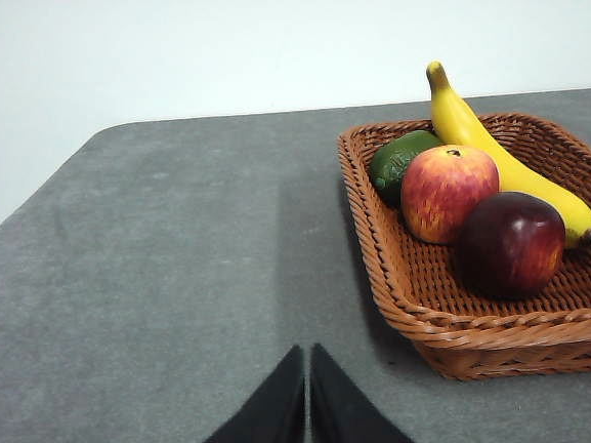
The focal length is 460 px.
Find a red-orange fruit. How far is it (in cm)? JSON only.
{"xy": [448, 192], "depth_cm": 31.9}
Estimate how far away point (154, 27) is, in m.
0.633
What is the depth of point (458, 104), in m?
0.400
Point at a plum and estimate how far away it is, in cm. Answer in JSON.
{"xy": [510, 244], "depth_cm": 26.7}
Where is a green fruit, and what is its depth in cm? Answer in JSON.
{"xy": [400, 160], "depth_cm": 38.3}
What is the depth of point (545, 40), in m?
0.682
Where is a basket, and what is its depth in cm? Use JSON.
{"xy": [403, 292], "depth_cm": 23.2}
